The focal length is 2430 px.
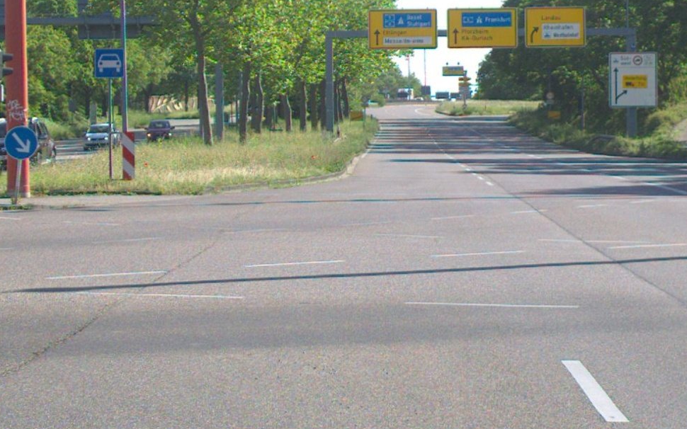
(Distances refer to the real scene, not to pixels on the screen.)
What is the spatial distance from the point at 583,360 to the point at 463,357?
0.79 meters

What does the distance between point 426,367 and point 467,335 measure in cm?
245

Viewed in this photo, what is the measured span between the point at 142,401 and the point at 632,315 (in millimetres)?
6694

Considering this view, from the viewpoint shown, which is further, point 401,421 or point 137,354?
point 137,354

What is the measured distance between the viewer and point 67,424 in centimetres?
1243

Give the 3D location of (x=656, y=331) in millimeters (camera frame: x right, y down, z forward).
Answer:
(2316, 858, 17917)

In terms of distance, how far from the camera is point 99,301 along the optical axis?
20427mm

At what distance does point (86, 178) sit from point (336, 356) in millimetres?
34125

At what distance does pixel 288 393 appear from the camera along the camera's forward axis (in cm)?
1383

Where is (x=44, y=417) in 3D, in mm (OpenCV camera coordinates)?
(-1566, 1056, 12761)

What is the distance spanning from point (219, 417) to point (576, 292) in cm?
940

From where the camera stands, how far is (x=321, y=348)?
1648 cm

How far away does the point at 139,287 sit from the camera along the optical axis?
72.9 ft

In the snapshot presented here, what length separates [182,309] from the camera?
1975 centimetres

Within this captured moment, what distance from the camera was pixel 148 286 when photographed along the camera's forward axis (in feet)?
73.2

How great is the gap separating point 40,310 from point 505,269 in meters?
6.88

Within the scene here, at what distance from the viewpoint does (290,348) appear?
648 inches

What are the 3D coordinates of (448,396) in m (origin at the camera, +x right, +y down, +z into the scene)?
(0.59, 1.02, 13.74)

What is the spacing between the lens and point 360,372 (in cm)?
1503
